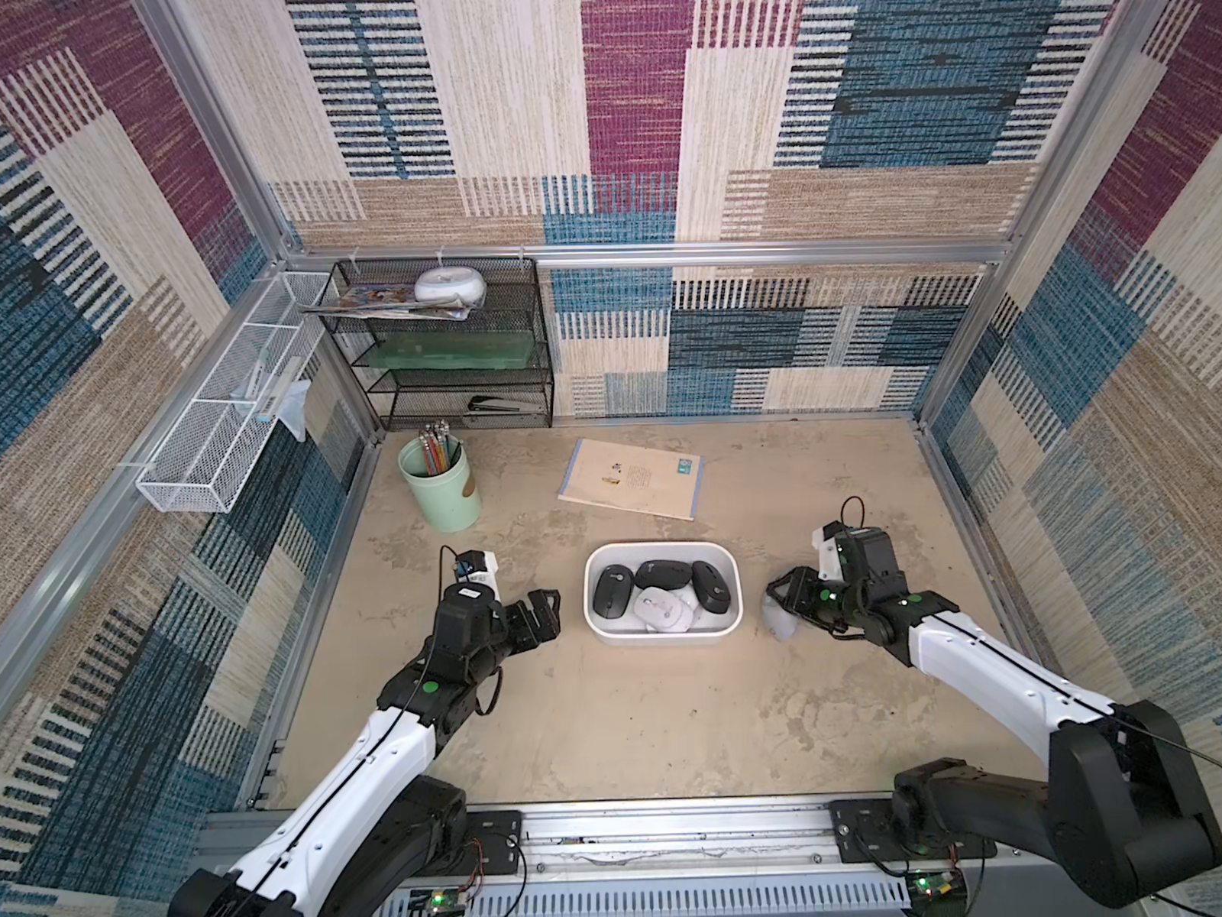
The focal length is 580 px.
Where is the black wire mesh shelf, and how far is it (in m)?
(489, 367), 0.949 m
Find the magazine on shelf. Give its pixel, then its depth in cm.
(387, 301), 93.4 cm
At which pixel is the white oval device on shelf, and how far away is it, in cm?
(467, 285), 89.6 cm
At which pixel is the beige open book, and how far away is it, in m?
(601, 474), 1.129 m
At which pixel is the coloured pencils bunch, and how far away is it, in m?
(439, 450), 0.975 m
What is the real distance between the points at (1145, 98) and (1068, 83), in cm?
10.2
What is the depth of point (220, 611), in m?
0.807
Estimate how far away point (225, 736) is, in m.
0.812
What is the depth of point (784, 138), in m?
0.833
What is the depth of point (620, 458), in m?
1.163
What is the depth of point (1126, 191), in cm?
75.7
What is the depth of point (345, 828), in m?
0.466
